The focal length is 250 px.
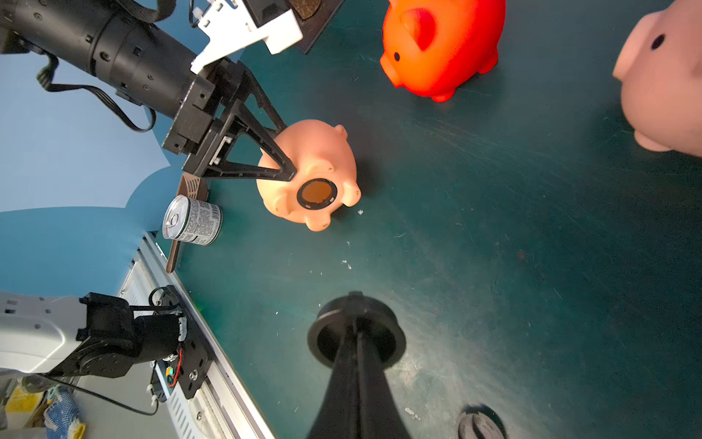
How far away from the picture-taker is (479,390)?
0.669 ft

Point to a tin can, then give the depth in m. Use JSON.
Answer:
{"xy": [191, 220], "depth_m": 0.419}

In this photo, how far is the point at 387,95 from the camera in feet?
1.107

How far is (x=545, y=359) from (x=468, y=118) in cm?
21.7

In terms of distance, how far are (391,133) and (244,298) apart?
31.0 centimetres

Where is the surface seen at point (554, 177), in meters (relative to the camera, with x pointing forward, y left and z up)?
(0.217, -0.181, 0.026)

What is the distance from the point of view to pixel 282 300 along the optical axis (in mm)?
337

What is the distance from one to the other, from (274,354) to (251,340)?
0.049 metres

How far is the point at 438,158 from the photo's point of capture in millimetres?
276

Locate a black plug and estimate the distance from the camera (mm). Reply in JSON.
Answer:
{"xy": [327, 341], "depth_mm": 100}

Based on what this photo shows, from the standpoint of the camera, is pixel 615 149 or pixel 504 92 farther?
pixel 504 92

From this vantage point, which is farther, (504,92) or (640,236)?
(504,92)

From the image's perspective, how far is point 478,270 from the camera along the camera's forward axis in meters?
0.227

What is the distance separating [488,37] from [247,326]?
434 millimetres

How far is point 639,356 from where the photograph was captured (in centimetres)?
16.6

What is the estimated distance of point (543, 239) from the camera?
0.686 feet

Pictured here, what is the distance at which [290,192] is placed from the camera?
0.851 ft

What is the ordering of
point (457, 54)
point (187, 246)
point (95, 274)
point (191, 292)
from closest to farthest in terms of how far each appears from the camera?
point (457, 54) → point (191, 292) → point (187, 246) → point (95, 274)

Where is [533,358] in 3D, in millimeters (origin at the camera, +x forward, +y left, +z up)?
(192, -144, -109)
